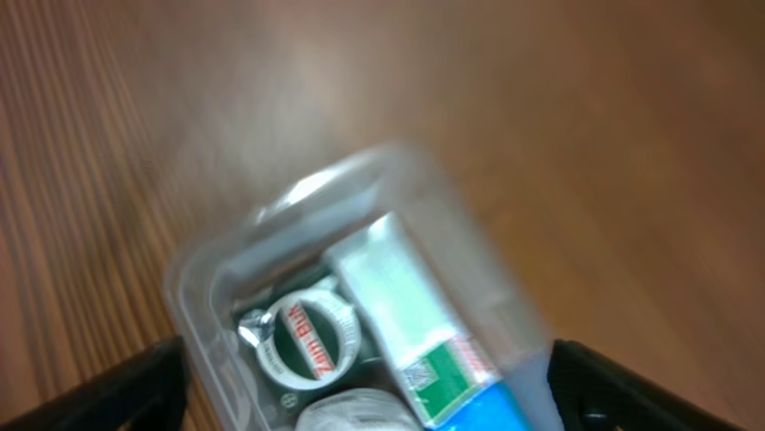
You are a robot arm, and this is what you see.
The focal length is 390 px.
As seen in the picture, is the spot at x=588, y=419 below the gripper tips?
Yes.
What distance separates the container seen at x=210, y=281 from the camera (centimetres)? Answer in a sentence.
In camera coordinates, the container seen at x=210, y=281 has a depth of 25.5 cm.
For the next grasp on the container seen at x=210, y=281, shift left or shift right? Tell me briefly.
The container seen at x=210, y=281 lies to the gripper's left.
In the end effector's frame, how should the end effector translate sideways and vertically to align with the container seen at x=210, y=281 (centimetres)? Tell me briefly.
Go 11.2 cm left and 7.5 cm down.
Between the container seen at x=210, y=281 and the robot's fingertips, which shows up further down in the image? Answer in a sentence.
The robot's fingertips are further down in the image.
